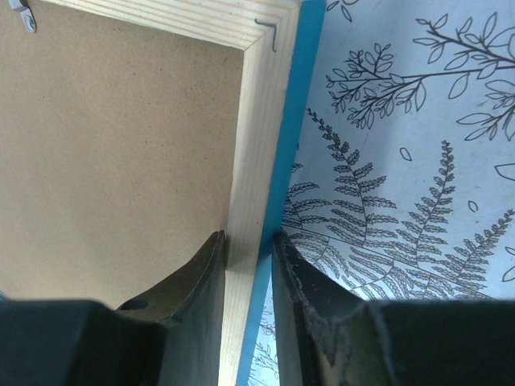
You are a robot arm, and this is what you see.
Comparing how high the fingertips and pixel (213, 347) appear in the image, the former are higher.
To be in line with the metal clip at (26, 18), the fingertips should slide 9 centimetres to the left.
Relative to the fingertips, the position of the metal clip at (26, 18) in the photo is higher.
